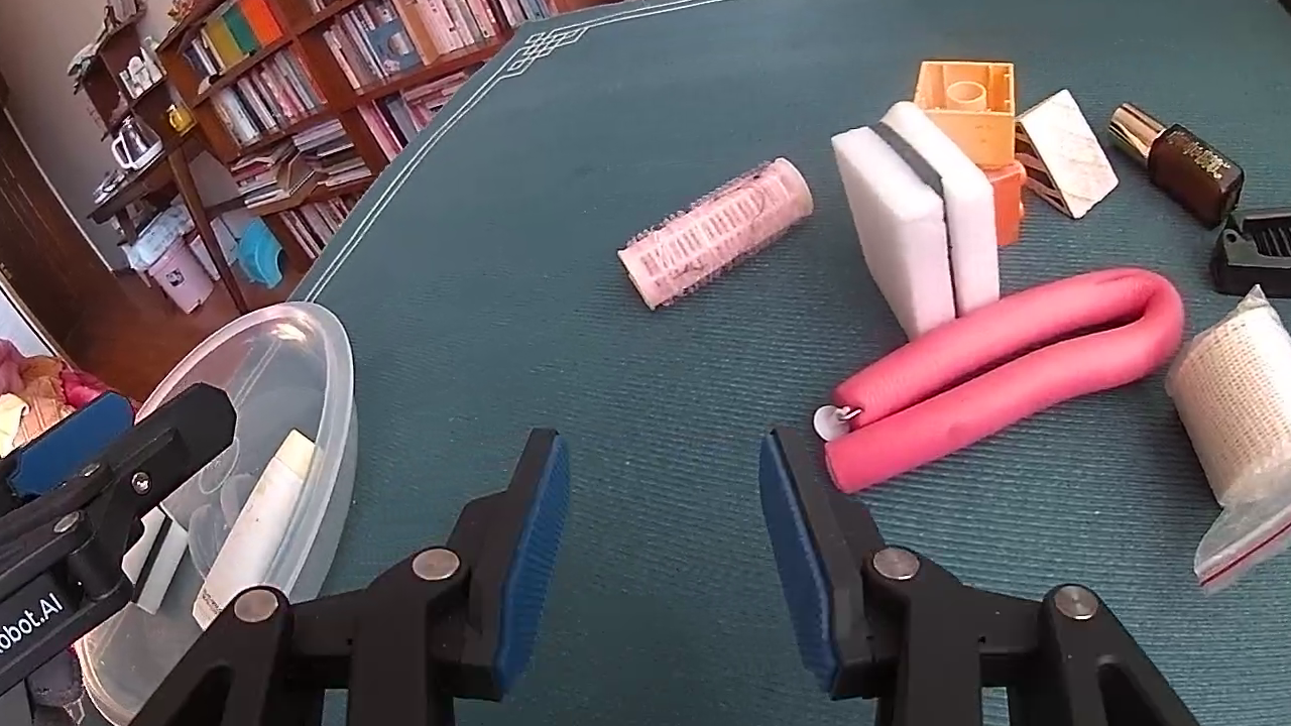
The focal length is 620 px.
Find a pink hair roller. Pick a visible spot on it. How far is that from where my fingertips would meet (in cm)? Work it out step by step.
Where the fingertips would meet: pixel (662, 459), depth ≈ 12.9 cm
Pink hair roller: pixel (714, 228), depth ≈ 20.1 cm
Forward = object depth − fingertip depth = 20.1 − 12.9 = 7.2 cm
Right of the fingertips ≈ 1.8 cm
Down from the fingertips ≈ -5.6 cm
Distance = √(forward² + right² + down²) = √(7.2² + 1.8² + (-5.6)²) = 9.3 cm
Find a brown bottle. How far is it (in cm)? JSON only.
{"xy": [1178, 162], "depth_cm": 14.6}
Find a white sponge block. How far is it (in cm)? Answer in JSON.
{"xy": [916, 218], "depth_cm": 12.1}
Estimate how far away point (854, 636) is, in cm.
6.6
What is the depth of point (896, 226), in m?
0.126
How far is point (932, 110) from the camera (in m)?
0.151
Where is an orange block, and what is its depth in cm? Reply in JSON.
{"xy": [966, 107], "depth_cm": 14.9}
